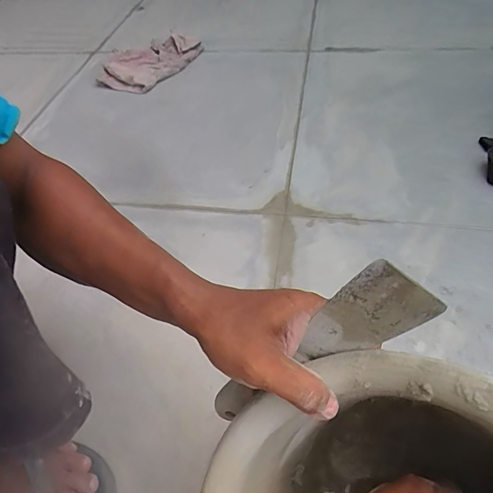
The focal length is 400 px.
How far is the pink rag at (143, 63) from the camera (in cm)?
98.0
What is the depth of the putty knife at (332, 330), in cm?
25.2
